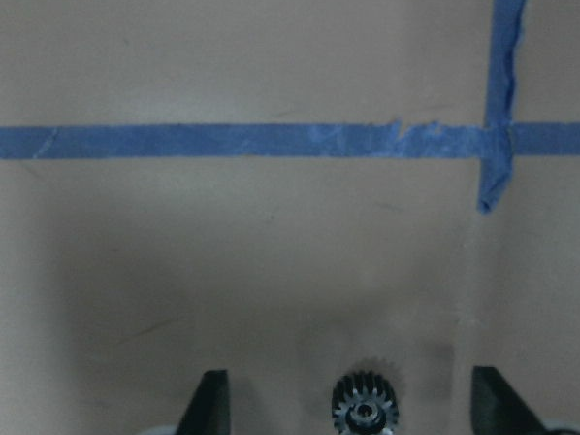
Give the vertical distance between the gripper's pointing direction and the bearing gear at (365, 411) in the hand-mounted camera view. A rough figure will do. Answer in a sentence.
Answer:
From the hand camera's perspective, the bearing gear at (365, 411) is offset from the gripper centerline by 6 mm down.
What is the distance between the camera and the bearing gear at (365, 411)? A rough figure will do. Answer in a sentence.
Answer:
Along the camera's viewing axis, the bearing gear at (365, 411) is 152 mm out.
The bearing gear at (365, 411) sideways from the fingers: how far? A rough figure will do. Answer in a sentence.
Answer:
Measured left/right from the fingertips, the bearing gear at (365, 411) sits 5 mm right.
